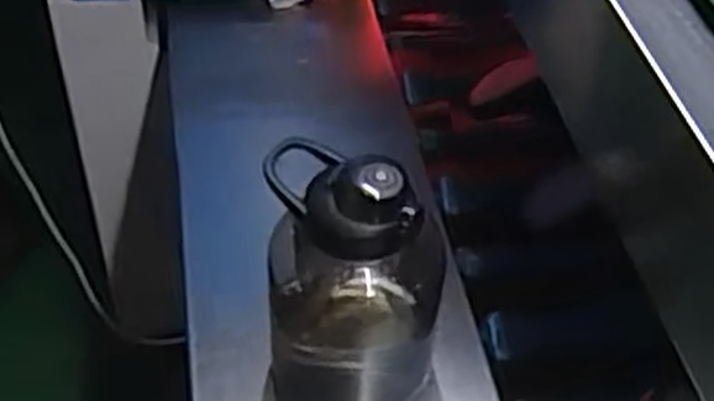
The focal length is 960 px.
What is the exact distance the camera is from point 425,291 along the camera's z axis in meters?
0.718

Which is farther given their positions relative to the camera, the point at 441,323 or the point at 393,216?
the point at 441,323

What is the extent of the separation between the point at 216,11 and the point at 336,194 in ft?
2.035

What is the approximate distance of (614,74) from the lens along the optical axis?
1.013 m

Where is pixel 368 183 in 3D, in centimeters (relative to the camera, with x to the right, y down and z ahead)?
(0.9, -1.2, 65.4)

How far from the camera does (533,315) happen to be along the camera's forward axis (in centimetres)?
91.9

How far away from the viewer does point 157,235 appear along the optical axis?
1474 mm

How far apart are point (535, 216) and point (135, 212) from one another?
2.196 feet

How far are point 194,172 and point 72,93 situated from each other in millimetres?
384

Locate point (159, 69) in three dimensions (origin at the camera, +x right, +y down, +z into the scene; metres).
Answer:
(-0.246, -0.167, 1.272)

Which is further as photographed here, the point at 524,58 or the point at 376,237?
the point at 524,58

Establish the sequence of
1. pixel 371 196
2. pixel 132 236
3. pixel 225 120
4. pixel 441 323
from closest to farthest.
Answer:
1. pixel 371 196
2. pixel 441 323
3. pixel 225 120
4. pixel 132 236

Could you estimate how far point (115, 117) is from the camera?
1.348 metres

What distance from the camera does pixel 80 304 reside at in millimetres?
1595

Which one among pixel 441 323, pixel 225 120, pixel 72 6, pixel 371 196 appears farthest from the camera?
pixel 72 6

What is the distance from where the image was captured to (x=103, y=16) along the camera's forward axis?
3.959 ft

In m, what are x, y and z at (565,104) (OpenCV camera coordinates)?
(0.237, -0.110, 1.079)

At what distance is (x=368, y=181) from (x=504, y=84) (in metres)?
0.550

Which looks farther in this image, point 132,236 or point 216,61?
point 132,236

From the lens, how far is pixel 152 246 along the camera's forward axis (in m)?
1.490

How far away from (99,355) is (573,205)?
34.22 inches

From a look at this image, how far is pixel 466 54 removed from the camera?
1234 mm

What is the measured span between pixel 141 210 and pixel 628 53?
76.1 cm
